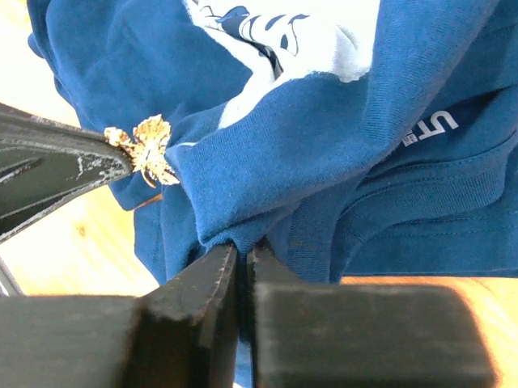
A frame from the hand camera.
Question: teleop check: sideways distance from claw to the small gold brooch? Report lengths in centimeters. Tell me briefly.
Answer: Approximately 4.6 cm to the left.

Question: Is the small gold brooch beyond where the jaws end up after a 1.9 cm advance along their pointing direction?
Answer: yes

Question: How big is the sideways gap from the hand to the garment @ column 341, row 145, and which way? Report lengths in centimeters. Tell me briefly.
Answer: Approximately 3.4 cm to the right.

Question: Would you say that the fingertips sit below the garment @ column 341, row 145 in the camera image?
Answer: Yes.

